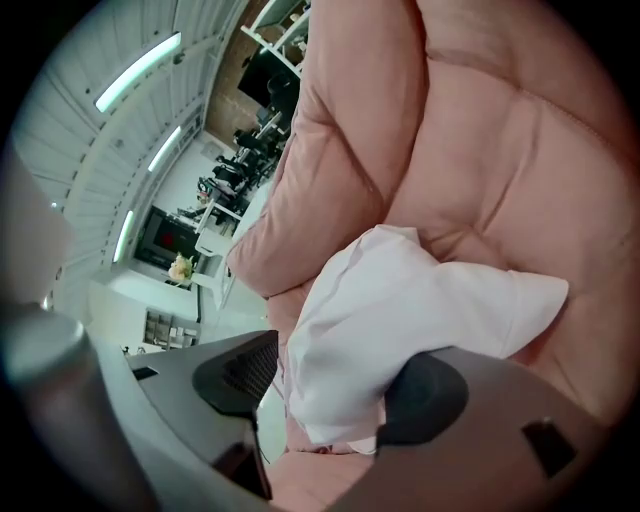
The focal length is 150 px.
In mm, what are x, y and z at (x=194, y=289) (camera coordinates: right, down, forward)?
(-3573, 903, 3413)

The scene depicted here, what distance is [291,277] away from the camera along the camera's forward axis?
33.6 cm

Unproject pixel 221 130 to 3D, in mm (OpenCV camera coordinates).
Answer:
(-3350, -4161, 3550)

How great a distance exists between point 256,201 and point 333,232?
1.226 meters

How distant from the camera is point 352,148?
17.6cm

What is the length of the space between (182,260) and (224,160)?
132.44 inches

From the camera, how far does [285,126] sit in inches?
112.87

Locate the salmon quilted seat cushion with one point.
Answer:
(501, 150)

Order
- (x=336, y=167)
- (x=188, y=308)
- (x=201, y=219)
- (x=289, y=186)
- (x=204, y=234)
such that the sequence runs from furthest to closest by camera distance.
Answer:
(x=188, y=308) > (x=201, y=219) > (x=204, y=234) > (x=289, y=186) > (x=336, y=167)

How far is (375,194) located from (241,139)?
3.562 metres

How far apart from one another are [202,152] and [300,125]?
6156 millimetres

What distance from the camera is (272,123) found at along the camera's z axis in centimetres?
237.3

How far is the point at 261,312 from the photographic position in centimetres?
112.7

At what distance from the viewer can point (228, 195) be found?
8.907 feet

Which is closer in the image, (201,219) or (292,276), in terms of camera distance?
(292,276)

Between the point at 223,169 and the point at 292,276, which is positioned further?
the point at 223,169

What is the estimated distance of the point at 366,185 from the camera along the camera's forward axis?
200 mm

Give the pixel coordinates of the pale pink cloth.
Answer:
(400, 321)

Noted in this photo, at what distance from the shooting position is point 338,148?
0.592 feet
